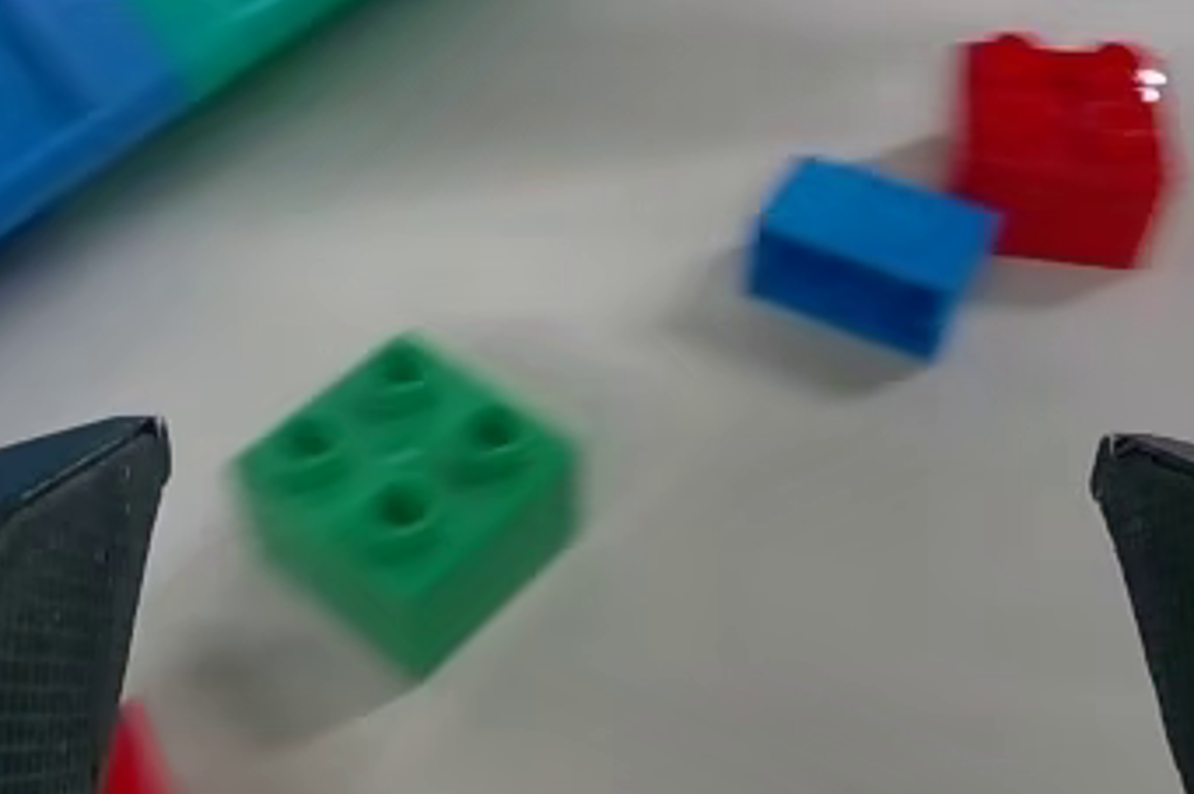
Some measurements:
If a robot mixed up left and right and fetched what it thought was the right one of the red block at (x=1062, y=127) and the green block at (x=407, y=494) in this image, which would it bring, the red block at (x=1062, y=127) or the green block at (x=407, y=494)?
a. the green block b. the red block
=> a
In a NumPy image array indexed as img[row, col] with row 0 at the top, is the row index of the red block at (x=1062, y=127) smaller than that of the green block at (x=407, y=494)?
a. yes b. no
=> a
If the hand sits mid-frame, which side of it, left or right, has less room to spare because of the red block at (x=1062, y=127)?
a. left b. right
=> b
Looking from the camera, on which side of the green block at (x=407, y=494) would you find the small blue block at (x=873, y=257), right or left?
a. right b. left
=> a
